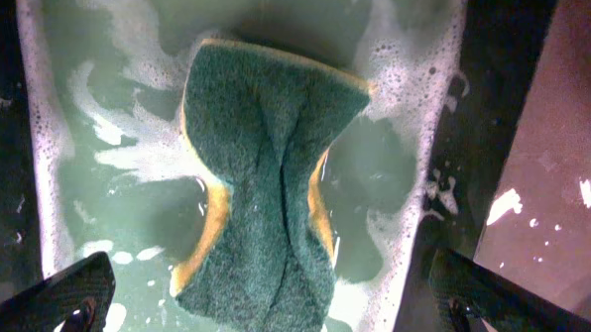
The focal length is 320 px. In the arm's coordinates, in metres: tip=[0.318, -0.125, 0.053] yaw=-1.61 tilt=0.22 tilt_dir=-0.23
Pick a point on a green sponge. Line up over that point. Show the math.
Green sponge: pixel (261, 128)
Going straight down, the gripper lands at: (268, 198)
Error right in the picture ≈ -0.002 m
Error up in the picture ≈ 0.038 m
Picture right, in the arm's axes = (cos(yaw), sin(yaw)) = (cos(-1.61), sin(-1.61)) = (-0.039, -0.999)
Picture up, in the arm's axes = (-sin(yaw), cos(yaw)) = (0.999, -0.039)
Move = error right * picture right + error up * picture up = -0.002 * (-0.039, -0.999) + 0.038 * (0.999, -0.039) = (0.038, 0.001) m
New position = tip + move = (0.318, -0.125) + (0.038, 0.001) = (0.356, -0.124) m
Length of the move = sqrt(0.038^2 + 0.001^2) = 0.038 m
Already lined up (within 0.02 m)? 0.038 >= 0.02, so no
